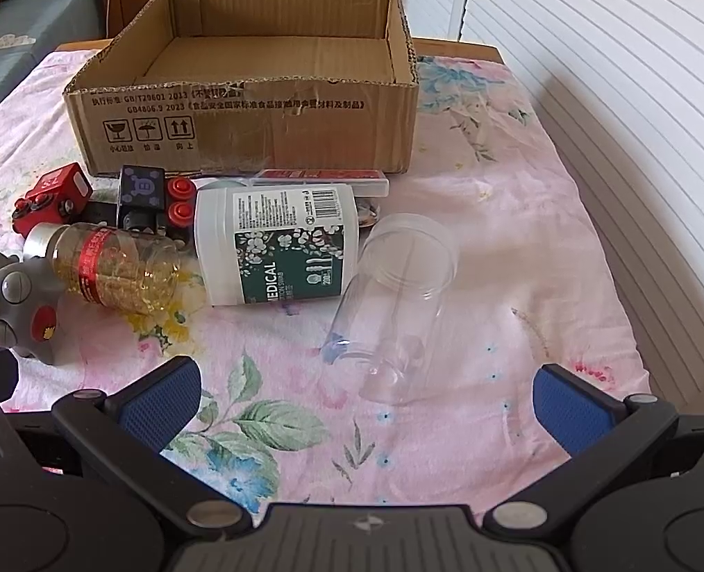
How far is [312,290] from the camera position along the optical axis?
287 millimetres

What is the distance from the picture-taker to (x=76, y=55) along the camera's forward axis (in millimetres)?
512

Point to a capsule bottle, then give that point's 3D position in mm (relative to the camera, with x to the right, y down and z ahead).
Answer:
(112,266), at (-129, -9, 259)

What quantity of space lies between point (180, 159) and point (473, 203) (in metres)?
0.21

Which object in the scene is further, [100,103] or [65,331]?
[100,103]

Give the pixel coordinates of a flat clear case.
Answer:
(324, 180)

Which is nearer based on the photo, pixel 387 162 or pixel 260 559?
pixel 260 559

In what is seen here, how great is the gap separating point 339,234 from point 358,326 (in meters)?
0.06

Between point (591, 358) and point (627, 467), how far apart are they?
0.23 m

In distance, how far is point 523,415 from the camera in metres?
0.25

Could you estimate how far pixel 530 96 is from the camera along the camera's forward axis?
0.67m

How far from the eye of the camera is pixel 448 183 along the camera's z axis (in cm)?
37.3

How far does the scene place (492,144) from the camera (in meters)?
0.41

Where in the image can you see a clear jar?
[397,307]

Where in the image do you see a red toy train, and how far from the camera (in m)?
(53, 196), 0.306 m

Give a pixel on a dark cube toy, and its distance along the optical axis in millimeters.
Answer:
(147,196), 300 millimeters

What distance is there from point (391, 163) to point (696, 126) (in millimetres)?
289

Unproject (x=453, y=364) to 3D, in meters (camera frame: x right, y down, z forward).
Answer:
(0.054, 0.043, 0.272)

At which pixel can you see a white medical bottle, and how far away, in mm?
[282, 241], 256 mm

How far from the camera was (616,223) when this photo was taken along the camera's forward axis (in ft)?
1.72

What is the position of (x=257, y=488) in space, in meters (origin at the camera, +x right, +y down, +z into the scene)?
(-0.044, 0.094, 0.225)

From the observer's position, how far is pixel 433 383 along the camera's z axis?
0.868ft

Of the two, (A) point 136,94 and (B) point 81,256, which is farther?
(A) point 136,94
